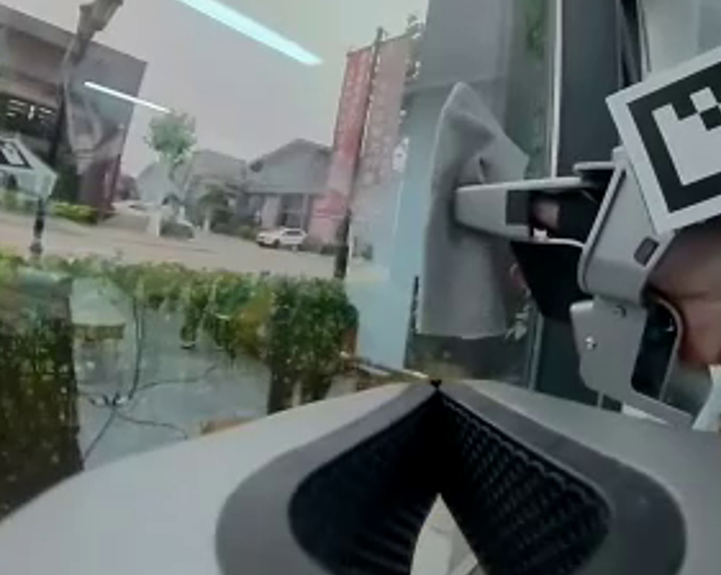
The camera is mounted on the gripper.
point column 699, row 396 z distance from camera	15.6 centimetres
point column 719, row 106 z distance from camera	9.7 centimetres
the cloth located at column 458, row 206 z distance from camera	23.1 centimetres
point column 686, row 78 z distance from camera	10.5 centimetres
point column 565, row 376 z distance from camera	64.6 centimetres
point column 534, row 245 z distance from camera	19.3 centimetres
